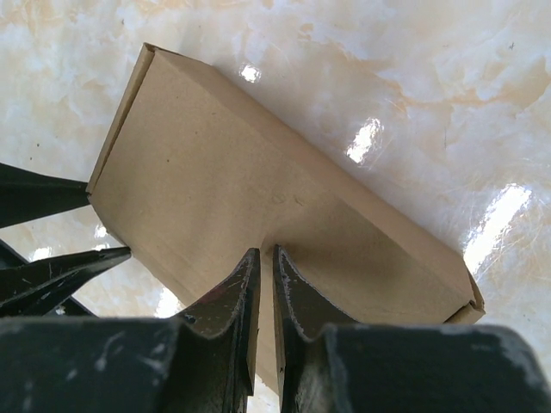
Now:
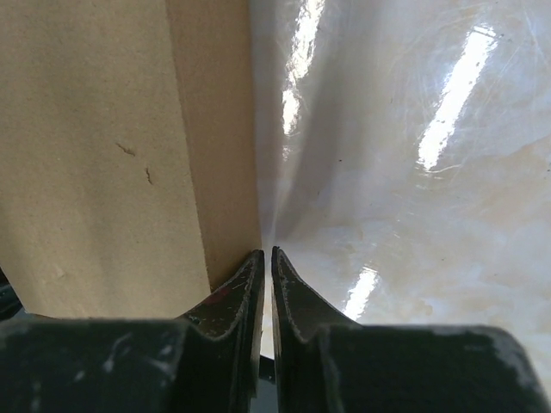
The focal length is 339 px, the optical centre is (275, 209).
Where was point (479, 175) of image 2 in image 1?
hidden
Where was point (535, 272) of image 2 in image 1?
out of view
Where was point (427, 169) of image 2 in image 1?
hidden
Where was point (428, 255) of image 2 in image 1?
out of view
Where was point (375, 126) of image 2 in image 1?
hidden
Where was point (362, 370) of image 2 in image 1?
on the gripper
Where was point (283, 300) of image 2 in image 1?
on the gripper
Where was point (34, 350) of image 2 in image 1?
on the gripper
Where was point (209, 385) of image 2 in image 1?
on the gripper
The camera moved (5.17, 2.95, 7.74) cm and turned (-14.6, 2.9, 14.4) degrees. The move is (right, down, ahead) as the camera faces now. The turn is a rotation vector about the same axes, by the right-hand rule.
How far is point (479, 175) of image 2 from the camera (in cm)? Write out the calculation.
Match in image 1: hidden, so can't triangulate
Estimated depth ≈ 11.9 cm
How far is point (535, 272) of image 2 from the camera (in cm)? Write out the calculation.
Match in image 1: out of view, so can't triangulate
Estimated depth ≈ 13.2 cm
